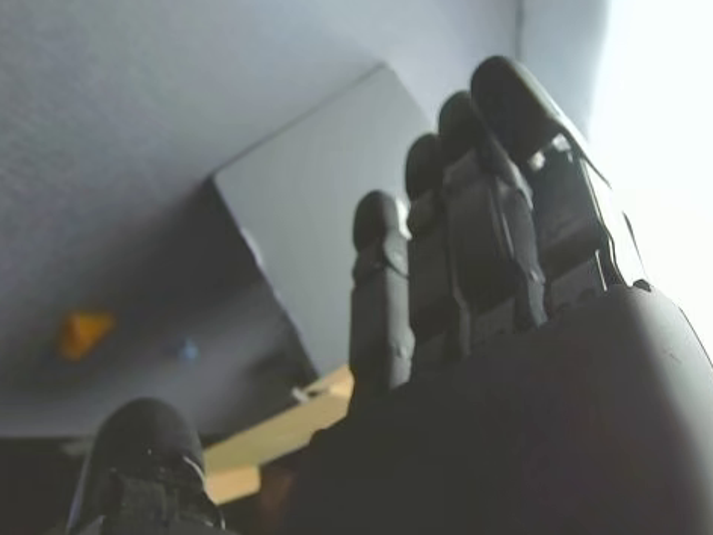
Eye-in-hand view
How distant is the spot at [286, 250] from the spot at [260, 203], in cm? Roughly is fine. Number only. 4
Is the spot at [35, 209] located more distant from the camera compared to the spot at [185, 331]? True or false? false
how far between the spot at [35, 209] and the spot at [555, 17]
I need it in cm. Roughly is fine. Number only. 34
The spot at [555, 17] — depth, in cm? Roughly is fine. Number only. 33
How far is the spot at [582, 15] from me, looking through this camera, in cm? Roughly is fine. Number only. 31
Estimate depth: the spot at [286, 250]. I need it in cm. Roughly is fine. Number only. 31
